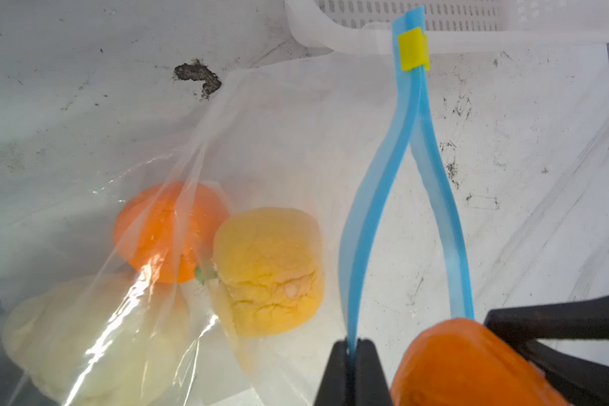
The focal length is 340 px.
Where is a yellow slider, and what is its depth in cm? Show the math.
Pixel: (413, 48)
Edge pixels: (411, 29), (415, 67)
Apparent size = √((415 - 411)² + (67 - 29)²) = 38 px
Real size ≈ 1.4 cm
Depth = focal length · real size / apparent size = 340 · 1.4 / 38 = 12.5 cm
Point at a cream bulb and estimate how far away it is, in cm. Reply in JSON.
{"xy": [88, 342], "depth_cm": 17.2}
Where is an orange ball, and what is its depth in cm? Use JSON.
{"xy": [162, 231], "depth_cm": 19.5}
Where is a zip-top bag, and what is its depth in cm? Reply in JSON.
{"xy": [298, 120], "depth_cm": 28.7}
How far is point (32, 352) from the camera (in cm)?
17.4
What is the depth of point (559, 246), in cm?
44.2
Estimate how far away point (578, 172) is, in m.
0.47
